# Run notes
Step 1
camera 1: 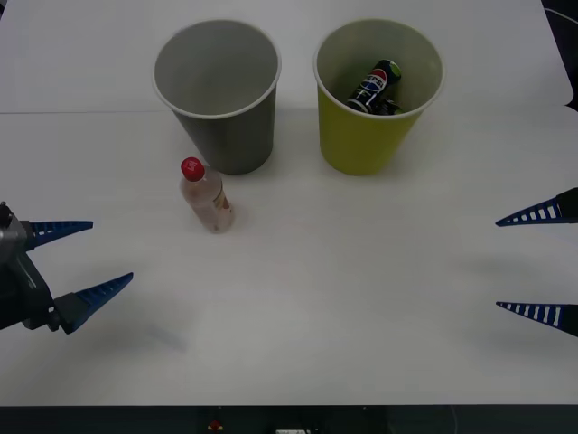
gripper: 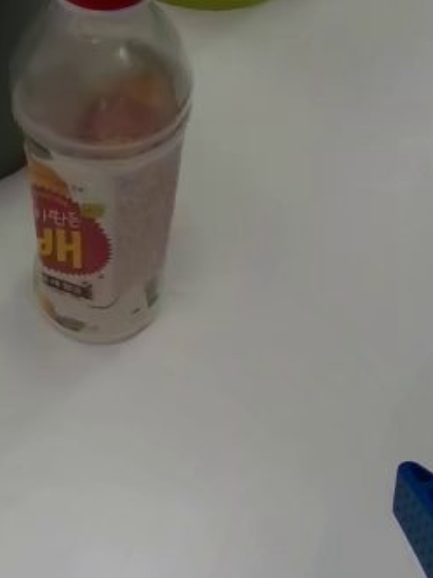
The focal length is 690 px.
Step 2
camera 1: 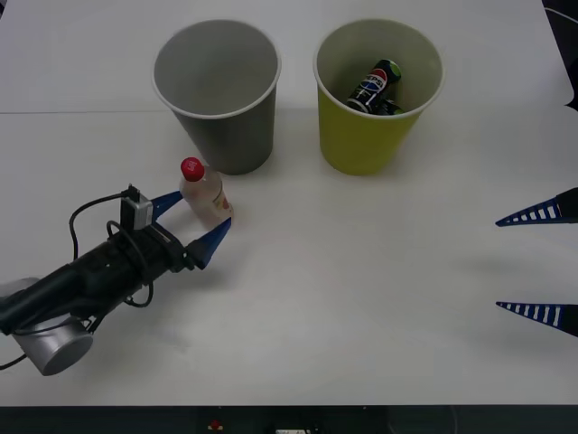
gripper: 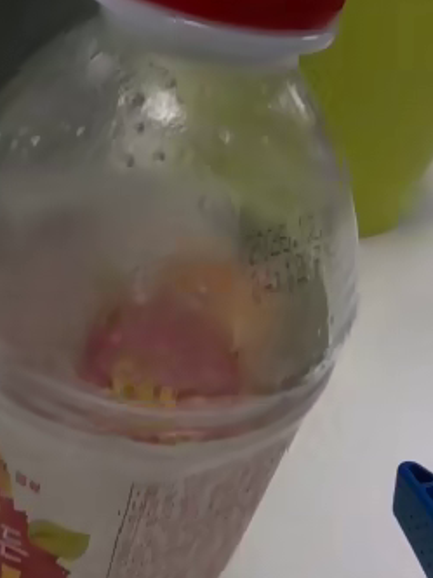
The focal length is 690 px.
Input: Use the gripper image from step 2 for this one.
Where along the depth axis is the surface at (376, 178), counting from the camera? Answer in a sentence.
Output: The surface at (376, 178) sits about 38.0 cm away.
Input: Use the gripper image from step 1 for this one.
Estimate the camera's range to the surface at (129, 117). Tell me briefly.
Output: About 23.2 cm.
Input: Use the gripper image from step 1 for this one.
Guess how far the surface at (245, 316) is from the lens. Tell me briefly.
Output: Close to 37.8 cm.
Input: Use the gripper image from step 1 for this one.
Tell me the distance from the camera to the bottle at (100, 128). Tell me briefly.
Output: Roughly 23.1 cm.
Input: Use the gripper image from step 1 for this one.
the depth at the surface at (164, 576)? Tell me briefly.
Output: Maybe 30.2 cm.
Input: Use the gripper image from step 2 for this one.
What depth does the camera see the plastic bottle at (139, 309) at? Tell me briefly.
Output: 8.2 cm, roughly.
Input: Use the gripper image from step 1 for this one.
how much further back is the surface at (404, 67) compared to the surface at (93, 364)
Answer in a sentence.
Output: The surface at (404, 67) is farther by 15.0 cm.
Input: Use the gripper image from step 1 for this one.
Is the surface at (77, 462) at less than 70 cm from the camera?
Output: yes
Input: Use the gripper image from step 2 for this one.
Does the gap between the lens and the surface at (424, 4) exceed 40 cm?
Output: no
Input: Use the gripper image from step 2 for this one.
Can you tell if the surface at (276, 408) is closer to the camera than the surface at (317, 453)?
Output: yes
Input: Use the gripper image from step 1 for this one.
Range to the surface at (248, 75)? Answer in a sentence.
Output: The camera is 48.1 cm from the surface at (248, 75).
